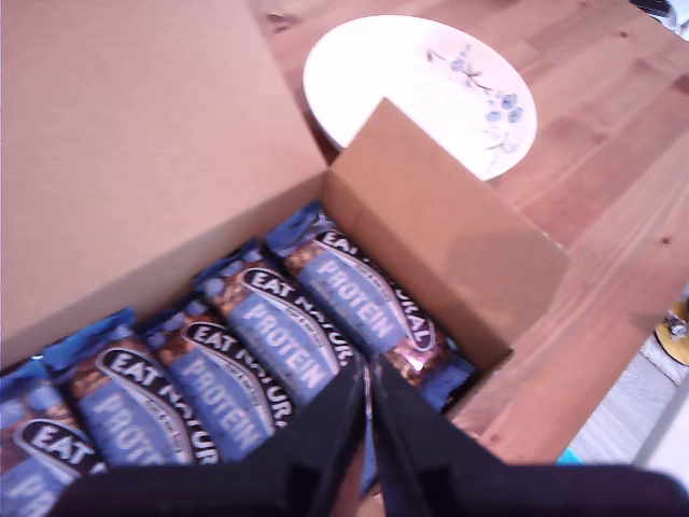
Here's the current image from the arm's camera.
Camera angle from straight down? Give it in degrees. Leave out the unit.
32

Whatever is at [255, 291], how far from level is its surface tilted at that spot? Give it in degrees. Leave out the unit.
6

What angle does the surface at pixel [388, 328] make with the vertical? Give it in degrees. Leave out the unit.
82

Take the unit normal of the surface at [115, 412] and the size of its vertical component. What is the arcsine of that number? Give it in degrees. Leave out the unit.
87

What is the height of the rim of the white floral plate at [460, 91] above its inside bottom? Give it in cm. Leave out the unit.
3

